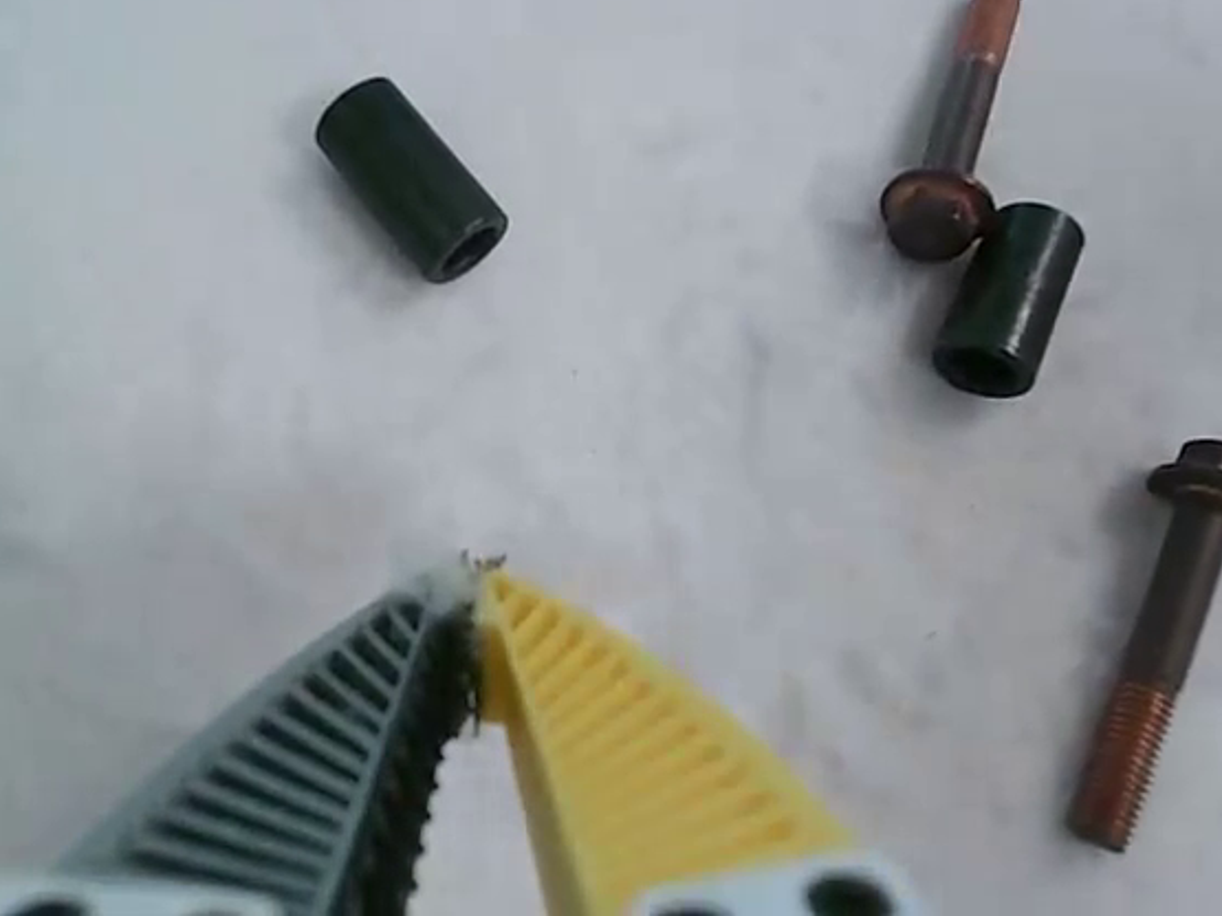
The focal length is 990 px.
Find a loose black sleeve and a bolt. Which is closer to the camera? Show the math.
Loose black sleeve: pixel (410, 179), depth: about 17.5 cm
Bolt: pixel (965, 104), depth: about 20.4 cm
Compare the depths: 17.5 < 20.4
Closer to the camera: loose black sleeve
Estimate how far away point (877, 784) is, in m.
0.166
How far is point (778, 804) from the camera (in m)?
0.088
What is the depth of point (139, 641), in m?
0.157
